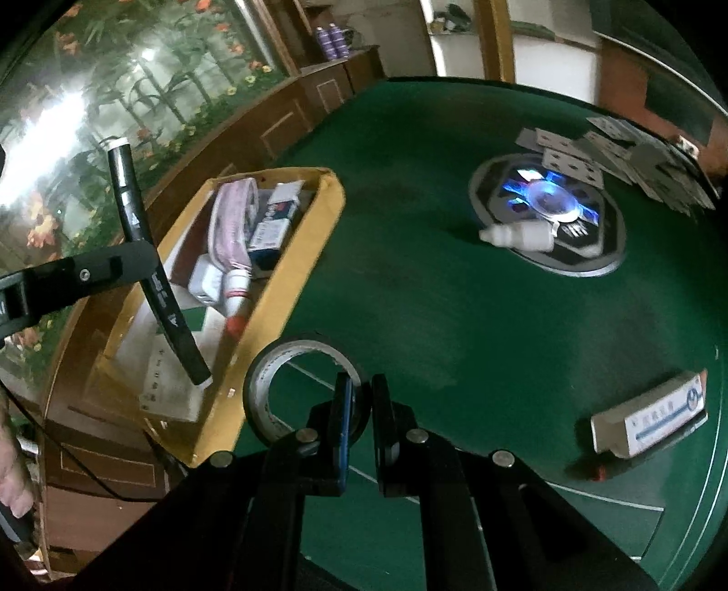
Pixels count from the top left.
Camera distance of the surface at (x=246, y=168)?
101.9 cm
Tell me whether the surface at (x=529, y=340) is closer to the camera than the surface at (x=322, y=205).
yes
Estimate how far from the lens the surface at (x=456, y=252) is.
24.1 cm
